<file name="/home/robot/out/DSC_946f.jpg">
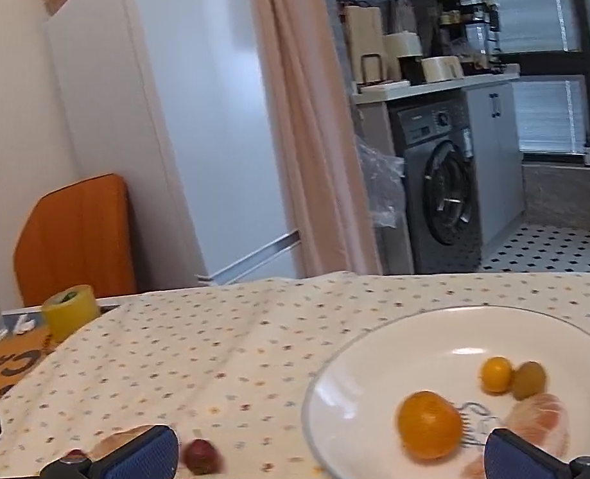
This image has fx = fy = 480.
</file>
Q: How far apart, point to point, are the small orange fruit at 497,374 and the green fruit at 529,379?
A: That's roughly 0.9 inches.
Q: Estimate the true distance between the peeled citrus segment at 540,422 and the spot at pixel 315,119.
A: About 44.7 inches apart.
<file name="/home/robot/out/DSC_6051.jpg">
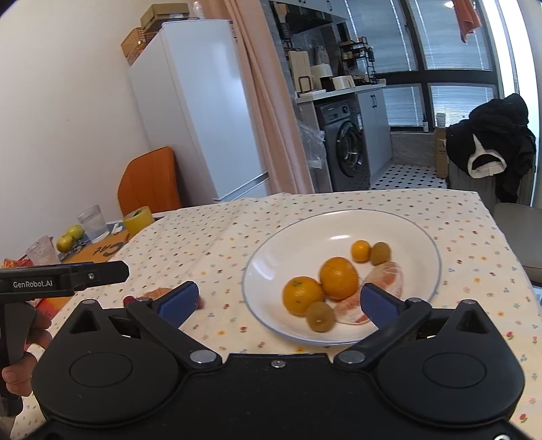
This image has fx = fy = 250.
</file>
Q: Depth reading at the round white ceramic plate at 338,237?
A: 12.6 inches, roughly.
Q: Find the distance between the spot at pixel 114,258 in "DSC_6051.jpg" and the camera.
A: The depth is 18.3 inches.
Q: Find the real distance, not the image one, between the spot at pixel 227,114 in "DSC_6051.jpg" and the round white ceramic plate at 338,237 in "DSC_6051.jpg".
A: It comes to 37.4 inches.
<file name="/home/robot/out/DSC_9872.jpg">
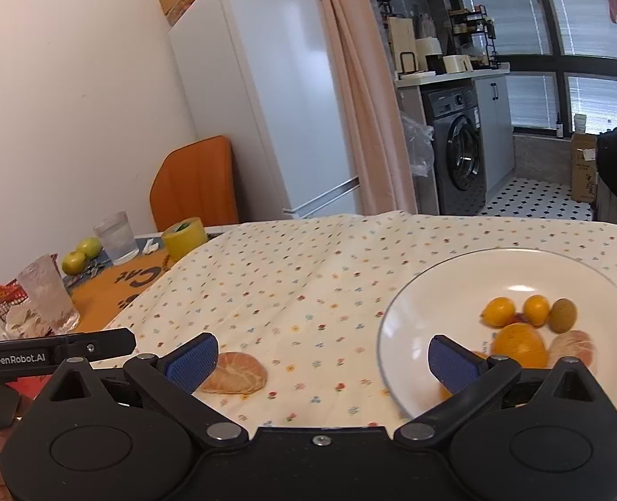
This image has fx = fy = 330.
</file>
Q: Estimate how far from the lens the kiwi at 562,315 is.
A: I'd say 7.6 inches.
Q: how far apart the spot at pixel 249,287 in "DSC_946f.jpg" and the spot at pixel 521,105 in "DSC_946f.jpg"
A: It comes to 98.8 inches.
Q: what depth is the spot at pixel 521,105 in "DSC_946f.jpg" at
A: Its depth is about 99.3 inches.
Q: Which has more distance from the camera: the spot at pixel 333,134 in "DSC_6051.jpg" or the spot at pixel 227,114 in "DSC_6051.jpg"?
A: The spot at pixel 333,134 in "DSC_6051.jpg" is the more distant one.
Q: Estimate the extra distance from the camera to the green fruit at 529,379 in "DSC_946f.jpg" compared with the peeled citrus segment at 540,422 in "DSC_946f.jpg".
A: 1.7 inches.
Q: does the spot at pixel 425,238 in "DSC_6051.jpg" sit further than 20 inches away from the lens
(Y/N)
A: N
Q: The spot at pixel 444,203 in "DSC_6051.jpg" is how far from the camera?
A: 13.8 inches from the camera.
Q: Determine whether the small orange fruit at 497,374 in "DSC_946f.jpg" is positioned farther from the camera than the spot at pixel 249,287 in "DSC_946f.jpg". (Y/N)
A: N
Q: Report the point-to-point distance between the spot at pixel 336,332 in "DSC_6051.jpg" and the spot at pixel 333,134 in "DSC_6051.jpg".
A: About 63.9 inches, straight-line.
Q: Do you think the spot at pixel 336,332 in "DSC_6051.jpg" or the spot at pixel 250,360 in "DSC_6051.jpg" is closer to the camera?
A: That would be the spot at pixel 250,360 in "DSC_6051.jpg".
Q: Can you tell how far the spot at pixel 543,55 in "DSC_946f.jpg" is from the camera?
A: The depth is 90.8 inches.
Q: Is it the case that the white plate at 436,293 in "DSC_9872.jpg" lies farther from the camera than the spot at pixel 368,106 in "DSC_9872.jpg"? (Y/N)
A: N
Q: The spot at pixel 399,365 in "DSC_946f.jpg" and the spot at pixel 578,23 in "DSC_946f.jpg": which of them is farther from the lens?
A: Farther: the spot at pixel 578,23 in "DSC_946f.jpg"
